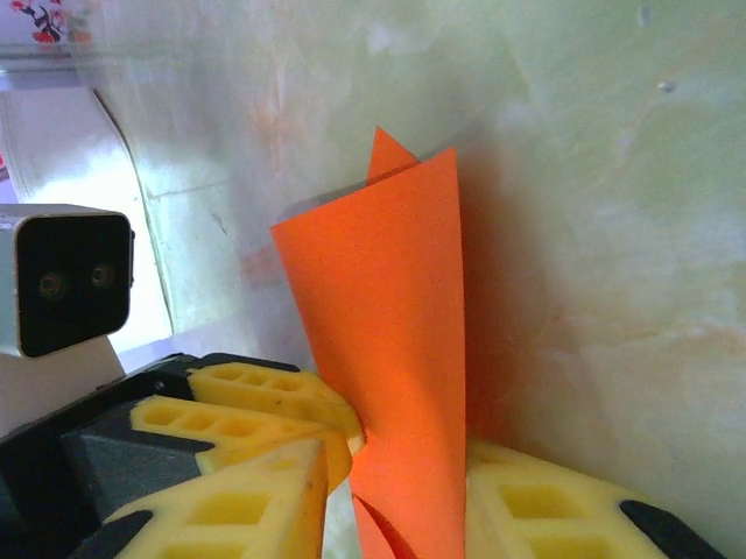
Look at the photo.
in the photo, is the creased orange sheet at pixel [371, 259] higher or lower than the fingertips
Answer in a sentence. In the photo, the creased orange sheet at pixel [371, 259] appears higher than the fingertips.
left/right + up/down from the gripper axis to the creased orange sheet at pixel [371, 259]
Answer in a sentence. Move the gripper 0.003 m to the left and 0.034 m up.
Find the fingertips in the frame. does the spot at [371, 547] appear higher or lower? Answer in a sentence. The spot at [371, 547] is lower in the frame.
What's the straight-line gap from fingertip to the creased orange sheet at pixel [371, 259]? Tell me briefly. Looks like 0.042 m.
